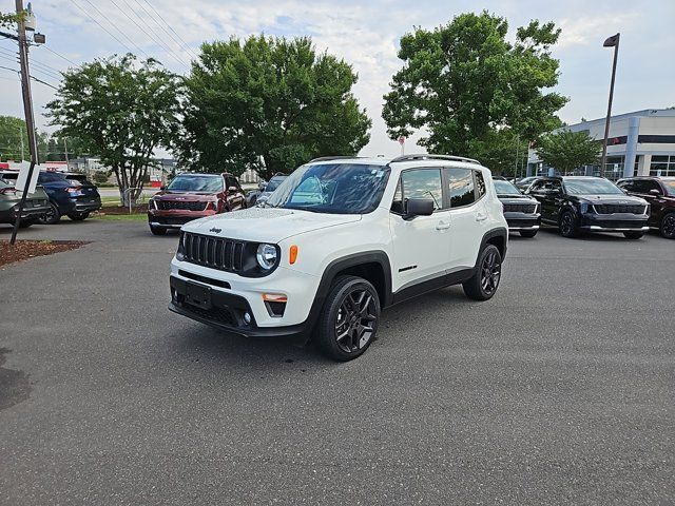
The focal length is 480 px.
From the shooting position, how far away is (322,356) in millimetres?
4367

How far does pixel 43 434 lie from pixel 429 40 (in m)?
24.9

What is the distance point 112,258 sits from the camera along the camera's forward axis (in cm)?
934

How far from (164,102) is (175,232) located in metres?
9.15

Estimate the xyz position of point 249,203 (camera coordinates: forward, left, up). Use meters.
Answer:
(12.15, 2.24, 1.25)

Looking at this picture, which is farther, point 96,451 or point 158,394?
point 158,394

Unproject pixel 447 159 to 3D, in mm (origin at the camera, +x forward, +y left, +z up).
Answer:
(5711, -1317, 1115)

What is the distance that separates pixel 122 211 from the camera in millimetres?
20125

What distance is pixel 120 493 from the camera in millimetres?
2518

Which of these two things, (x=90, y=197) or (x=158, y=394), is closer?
(x=158, y=394)

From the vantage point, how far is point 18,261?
8.91 m

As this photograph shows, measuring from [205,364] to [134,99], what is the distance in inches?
724

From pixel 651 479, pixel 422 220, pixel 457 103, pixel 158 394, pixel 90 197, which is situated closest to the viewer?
pixel 651 479

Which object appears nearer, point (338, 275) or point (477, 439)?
point (477, 439)

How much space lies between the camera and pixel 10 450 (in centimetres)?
290

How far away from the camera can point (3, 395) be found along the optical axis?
3609 millimetres

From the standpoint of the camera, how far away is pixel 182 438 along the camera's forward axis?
306cm

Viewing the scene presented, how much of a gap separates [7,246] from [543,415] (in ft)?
36.8

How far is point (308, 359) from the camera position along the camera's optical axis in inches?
169

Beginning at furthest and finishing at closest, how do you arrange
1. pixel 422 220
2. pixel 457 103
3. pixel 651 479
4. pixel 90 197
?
1. pixel 457 103
2. pixel 90 197
3. pixel 422 220
4. pixel 651 479

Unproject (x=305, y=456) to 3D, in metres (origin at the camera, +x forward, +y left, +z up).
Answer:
(2.87, 0.19, -1.23)

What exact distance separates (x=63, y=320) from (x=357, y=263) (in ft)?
11.7

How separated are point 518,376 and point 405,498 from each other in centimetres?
192
